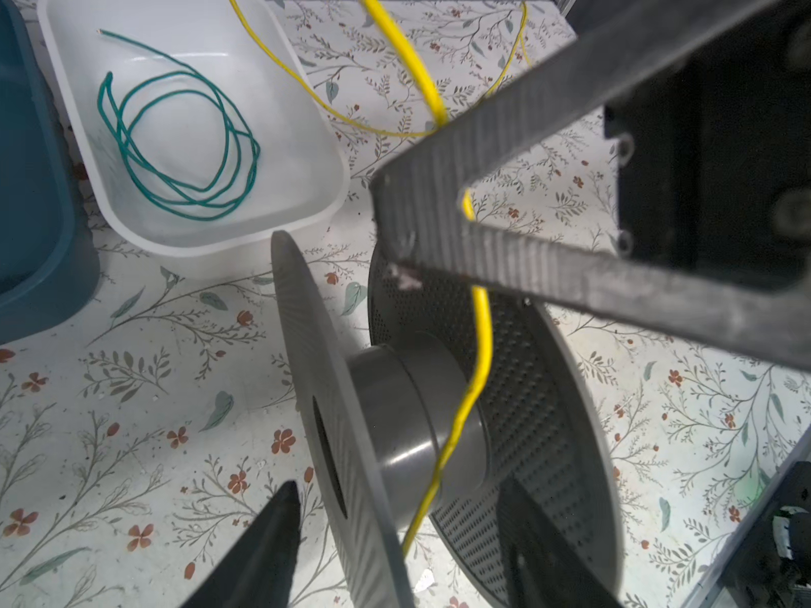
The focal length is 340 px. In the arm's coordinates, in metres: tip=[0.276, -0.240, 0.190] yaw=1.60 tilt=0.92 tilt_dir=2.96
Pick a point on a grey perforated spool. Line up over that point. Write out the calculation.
Grey perforated spool: at (545, 438)
Spot straight below the gripper: (329, 481)
Error right in the picture ≈ 0.050 m
Error up in the picture ≈ 0.016 m
Picture right, in the arm's axes = (cos(yaw), sin(yaw)) = (cos(1.60), sin(1.60)) = (-0.029, 1.000)
Picture up, in the arm's axes = (-sin(yaw), cos(yaw)) = (-1.000, -0.029)
Move = error right × picture right + error up × picture up = 0.050 × (-0.029, 1.000) + 0.016 × (-1.000, -0.029) = (-0.017, 0.050) m
Target = tip + move = (0.276, -0.240) + (-0.017, 0.050) = (0.259, -0.190) m
Distance to move = √((-0.017)² + 0.050²) = 0.053 m
Already lined up (within 0.02 m)? 0.053 ≥ 0.02, so no
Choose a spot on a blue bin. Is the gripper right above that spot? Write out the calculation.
Blue bin: at (4, 267)
Spot straight below the gripper: (329, 481)
Error right in the picture ≈ -0.230 m
Error up in the picture ≈ 0.126 m
Picture right, in the arm's axes = (cos(yaw), sin(yaw)) = (cos(1.60), sin(1.60)) = (-0.029, 1.000)
Picture up, in the arm's axes = (-sin(yaw), cos(yaw)) = (-1.000, -0.029)
Move = error right × picture right + error up × picture up = -0.230 × (-0.029, 1.000) + 0.126 × (-1.000, -0.029) = (-0.119, -0.234) m
Target = tip + move = (0.276, -0.240) + (-0.119, -0.234) = (0.157, -0.474) m
Distance to move = √((-0.119)² + (-0.234)²) = 0.263 m
Lined up (within 0.02 m)? 0.263 ≥ 0.02, so no
